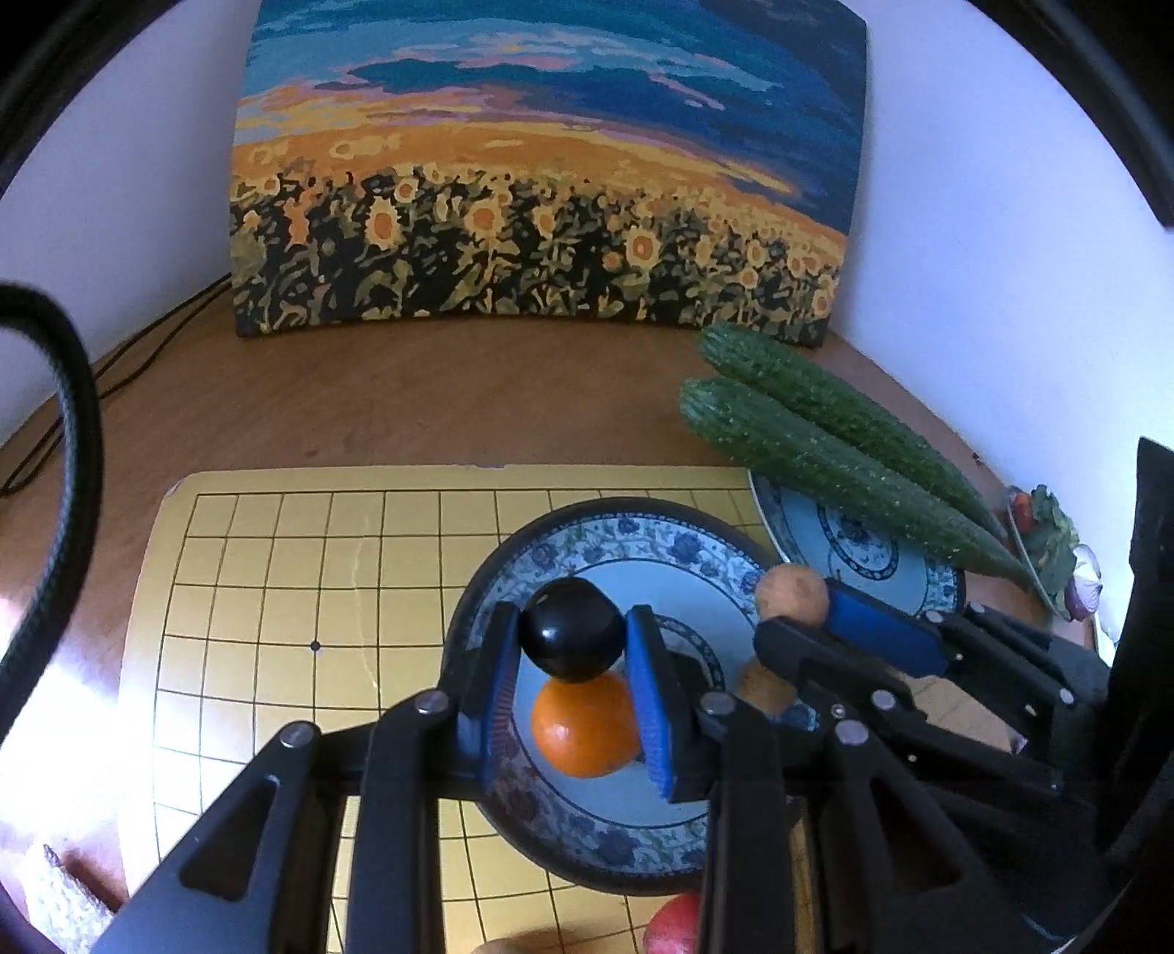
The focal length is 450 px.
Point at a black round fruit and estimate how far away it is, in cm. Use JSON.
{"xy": [572, 634], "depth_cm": 10.9}
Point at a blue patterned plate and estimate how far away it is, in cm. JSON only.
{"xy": [609, 833], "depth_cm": 11.4}
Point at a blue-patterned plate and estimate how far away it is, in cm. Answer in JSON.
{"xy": [813, 534], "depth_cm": 21.0}
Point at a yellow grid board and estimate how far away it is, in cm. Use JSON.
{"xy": [291, 594], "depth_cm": 14.3}
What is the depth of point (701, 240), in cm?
28.2
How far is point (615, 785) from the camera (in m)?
0.126
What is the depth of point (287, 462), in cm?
18.0
